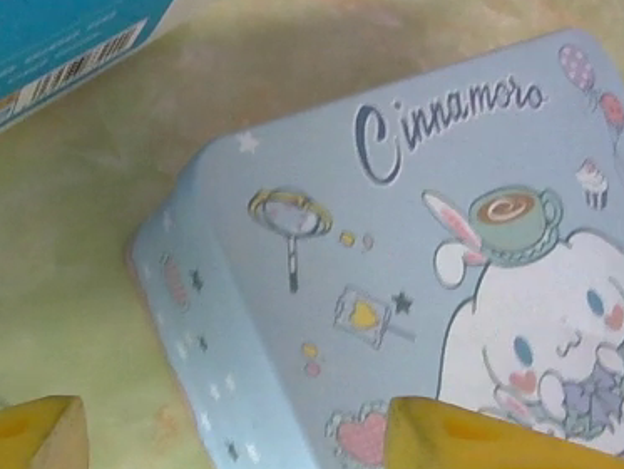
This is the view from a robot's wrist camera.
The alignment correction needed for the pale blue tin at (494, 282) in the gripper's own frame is 7.1 cm to the right and 4.0 cm down.
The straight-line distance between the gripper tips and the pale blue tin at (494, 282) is 11.2 cm.
